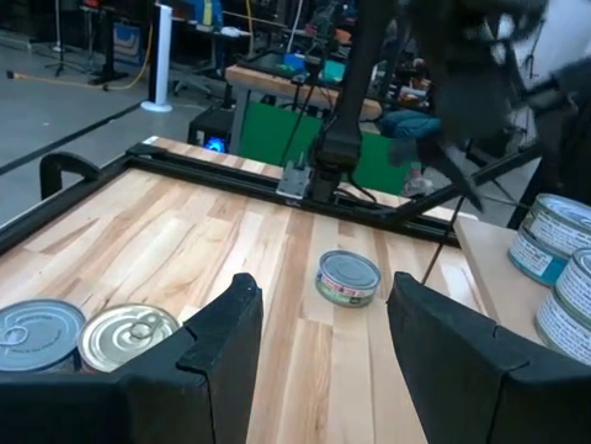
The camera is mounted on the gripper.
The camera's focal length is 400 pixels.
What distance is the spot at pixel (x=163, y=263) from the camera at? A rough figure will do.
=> About 21 in
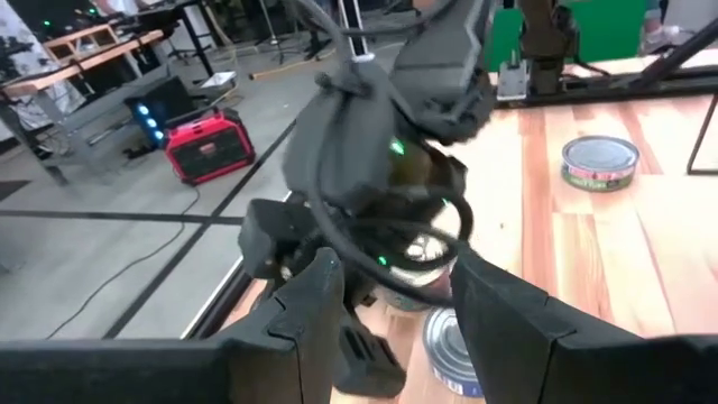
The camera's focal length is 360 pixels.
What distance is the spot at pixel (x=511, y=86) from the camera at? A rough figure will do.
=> About 28 in
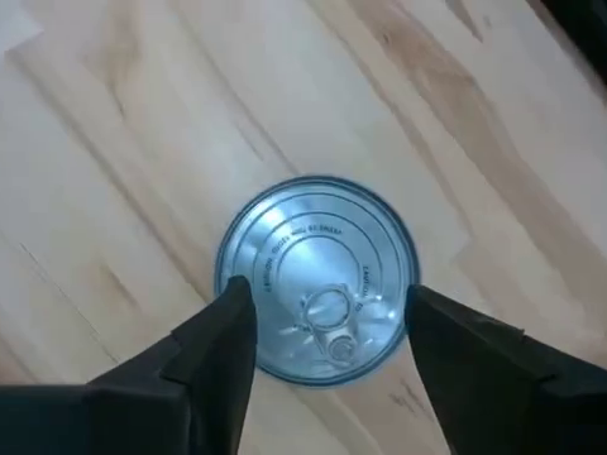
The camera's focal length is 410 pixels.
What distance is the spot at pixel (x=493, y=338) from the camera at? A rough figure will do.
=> About 3 in
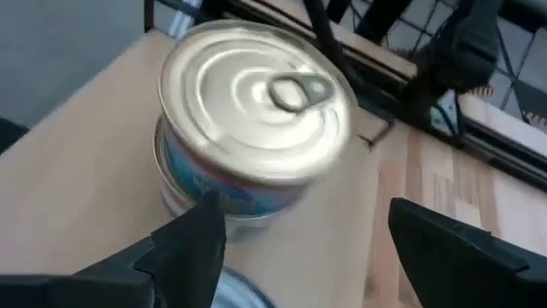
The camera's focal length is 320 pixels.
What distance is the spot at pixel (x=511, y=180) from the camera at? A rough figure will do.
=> About 21 in
